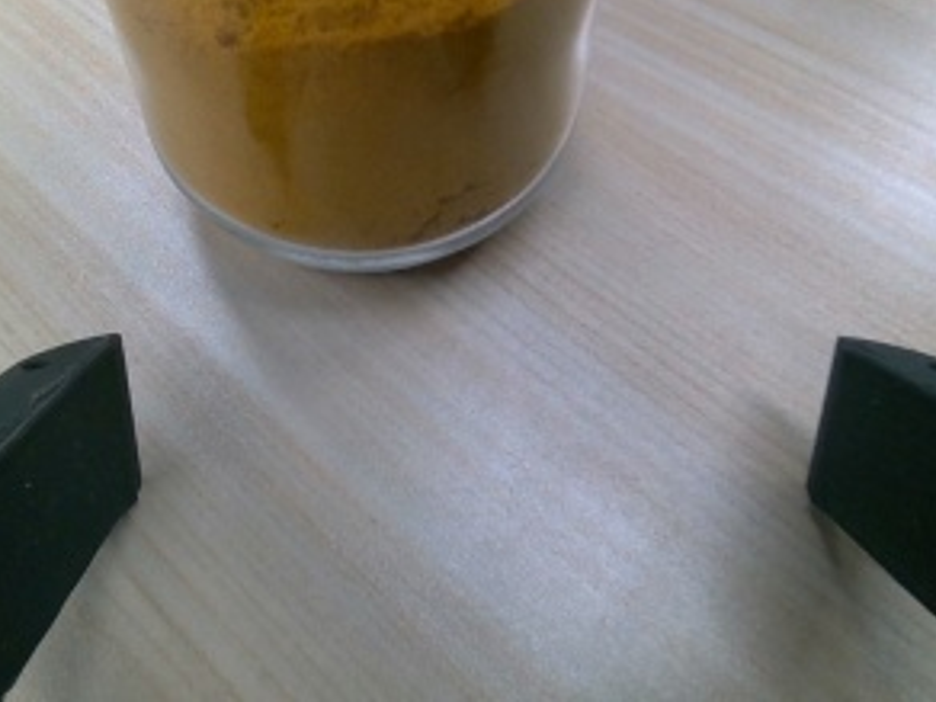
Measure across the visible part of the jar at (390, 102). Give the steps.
Physical size ~ 7.5 cm
Edges: (142, 102), (575, 102)
Size in the image = 575 - 142 = 433 px
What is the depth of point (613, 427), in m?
0.134
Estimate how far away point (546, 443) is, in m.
0.133
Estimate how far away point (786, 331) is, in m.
0.141
